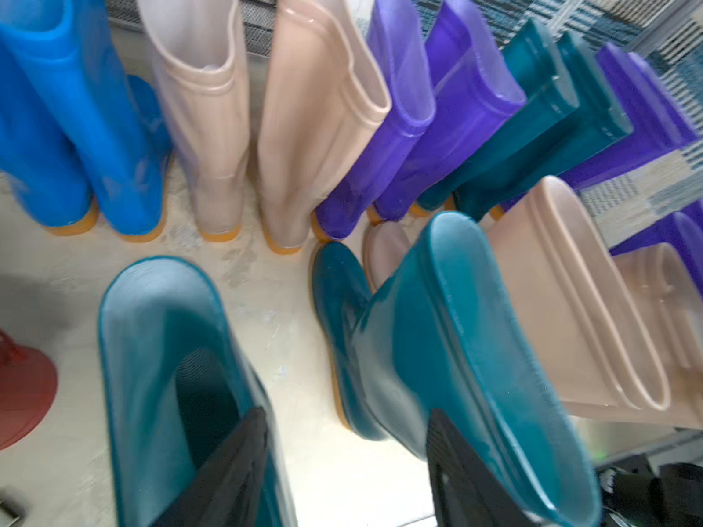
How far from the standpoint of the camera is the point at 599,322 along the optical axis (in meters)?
0.204

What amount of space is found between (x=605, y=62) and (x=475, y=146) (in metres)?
0.321

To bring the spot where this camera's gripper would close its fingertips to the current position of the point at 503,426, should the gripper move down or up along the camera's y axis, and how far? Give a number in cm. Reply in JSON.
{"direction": "down", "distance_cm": 2.8}

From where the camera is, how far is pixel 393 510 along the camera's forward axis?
0.362m

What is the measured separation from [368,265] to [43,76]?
380 mm

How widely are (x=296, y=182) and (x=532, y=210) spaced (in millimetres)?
224

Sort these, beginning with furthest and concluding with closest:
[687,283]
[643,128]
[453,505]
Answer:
[643,128], [687,283], [453,505]

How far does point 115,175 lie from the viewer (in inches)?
10.48

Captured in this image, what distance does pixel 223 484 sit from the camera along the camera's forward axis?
2.47 inches

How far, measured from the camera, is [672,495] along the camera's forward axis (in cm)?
36.7

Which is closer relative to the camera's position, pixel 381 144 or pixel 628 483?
pixel 381 144

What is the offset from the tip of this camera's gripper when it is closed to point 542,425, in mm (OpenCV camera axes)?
(107, 36, 71)

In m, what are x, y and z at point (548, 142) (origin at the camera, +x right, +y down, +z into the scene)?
(0.268, -0.155, 0.400)

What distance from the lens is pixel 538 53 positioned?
0.382 meters

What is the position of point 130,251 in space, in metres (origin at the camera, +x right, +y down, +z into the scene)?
(-0.280, -0.015, 0.370)

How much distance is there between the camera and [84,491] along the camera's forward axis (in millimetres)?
283

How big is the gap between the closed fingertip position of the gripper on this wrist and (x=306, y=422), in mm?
305

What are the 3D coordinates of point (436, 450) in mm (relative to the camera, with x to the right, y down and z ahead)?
(25, 52, 90)

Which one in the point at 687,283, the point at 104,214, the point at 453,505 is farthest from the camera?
the point at 104,214

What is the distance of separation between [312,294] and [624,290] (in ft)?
1.089

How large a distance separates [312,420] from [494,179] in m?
0.440

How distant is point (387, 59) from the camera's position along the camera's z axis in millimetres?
240

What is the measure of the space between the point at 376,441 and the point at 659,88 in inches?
25.62

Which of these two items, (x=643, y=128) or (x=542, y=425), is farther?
(x=643, y=128)

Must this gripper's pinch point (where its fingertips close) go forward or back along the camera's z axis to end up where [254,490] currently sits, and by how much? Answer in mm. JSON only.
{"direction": "back", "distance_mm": 25}

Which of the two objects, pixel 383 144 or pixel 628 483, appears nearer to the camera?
pixel 383 144

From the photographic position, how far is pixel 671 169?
65.1 centimetres
